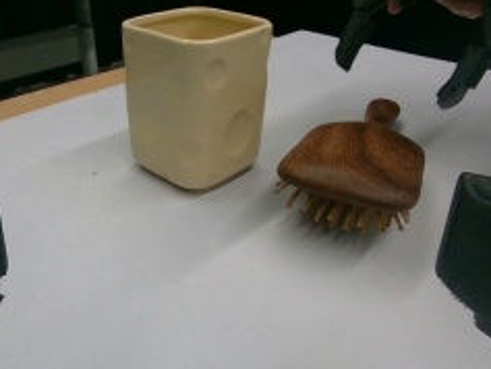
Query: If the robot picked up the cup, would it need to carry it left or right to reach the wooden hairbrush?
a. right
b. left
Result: a
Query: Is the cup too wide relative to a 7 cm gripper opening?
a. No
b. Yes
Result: b
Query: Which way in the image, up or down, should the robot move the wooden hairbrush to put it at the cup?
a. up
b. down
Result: a
